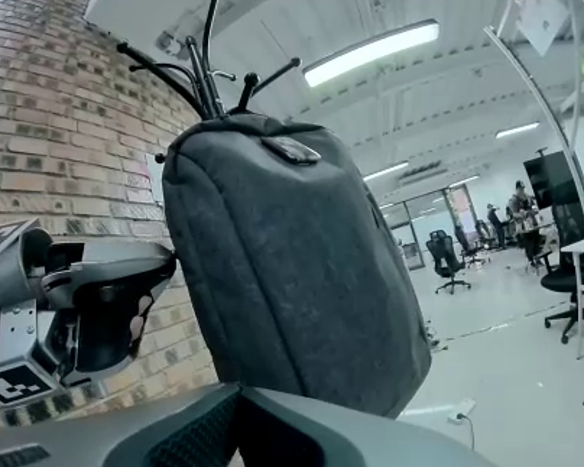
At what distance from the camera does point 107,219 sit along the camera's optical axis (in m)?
0.502

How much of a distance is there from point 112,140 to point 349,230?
32.98 inches

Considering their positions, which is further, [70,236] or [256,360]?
[70,236]

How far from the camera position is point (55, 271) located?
9.9 cm

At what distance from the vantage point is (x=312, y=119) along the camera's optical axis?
2649 mm

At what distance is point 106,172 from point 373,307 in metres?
0.791

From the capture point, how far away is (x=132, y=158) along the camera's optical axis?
660 mm

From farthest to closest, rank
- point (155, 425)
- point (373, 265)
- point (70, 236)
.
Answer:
1. point (70, 236)
2. point (373, 265)
3. point (155, 425)

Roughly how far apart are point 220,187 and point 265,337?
5.17 inches

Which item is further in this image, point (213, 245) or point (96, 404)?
point (96, 404)

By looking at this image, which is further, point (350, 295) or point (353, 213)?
point (353, 213)

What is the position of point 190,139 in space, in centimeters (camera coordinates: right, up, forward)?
(-9.7, 9.8, 20.1)

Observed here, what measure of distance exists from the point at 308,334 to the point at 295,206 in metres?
0.109

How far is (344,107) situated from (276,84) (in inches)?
34.60

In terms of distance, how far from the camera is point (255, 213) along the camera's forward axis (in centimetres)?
18.2

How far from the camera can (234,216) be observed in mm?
177

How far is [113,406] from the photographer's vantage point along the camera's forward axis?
0.305 m

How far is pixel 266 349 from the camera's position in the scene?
14.9 cm

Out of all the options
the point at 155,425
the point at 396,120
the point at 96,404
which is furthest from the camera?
the point at 396,120

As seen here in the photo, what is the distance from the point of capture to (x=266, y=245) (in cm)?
17.4

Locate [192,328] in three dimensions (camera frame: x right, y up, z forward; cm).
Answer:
(-33.2, -32.1, 63.9)

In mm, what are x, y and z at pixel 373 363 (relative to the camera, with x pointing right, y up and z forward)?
(79, -113, 176)

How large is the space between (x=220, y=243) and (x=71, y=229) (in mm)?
548
